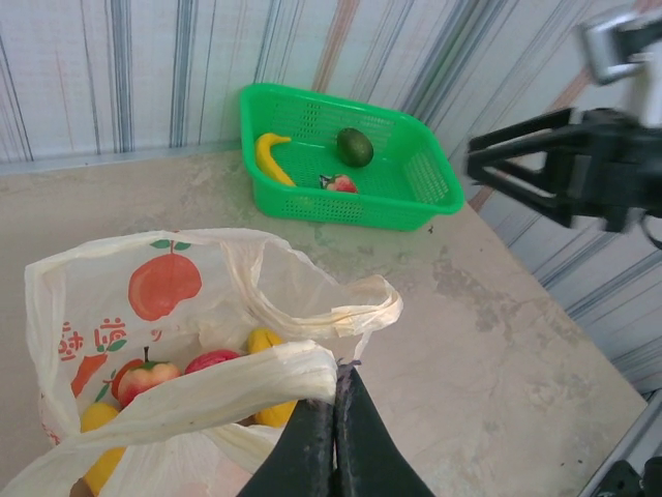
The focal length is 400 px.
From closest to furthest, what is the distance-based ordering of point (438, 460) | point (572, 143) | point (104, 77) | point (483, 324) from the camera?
point (572, 143) → point (438, 460) → point (104, 77) → point (483, 324)

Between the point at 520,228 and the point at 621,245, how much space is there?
0.594 ft

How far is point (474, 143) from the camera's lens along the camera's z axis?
0.298 metres

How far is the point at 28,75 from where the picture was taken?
0.496 metres

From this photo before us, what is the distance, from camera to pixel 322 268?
2.002ft

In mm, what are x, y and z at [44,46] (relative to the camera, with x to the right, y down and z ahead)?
(-341, -241, 482)

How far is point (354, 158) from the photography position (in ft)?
2.480

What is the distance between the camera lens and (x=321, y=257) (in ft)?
2.043

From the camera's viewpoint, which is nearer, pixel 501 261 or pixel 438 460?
pixel 438 460

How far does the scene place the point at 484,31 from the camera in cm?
80.5

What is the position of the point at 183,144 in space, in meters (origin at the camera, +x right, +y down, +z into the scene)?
(-0.249, -0.176, 0.700)

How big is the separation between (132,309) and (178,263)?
0.053 meters

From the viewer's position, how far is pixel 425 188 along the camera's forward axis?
2.488 feet

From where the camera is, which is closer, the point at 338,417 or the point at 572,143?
the point at 338,417

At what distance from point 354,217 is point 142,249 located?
412 mm

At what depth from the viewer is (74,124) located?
1.878ft

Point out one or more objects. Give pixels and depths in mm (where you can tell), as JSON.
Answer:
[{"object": "strawberry", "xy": [340, 184]}, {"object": "apple", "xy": [145, 379], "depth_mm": 378}, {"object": "avocado", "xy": [355, 146], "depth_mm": 745}]

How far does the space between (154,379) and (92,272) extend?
155 millimetres
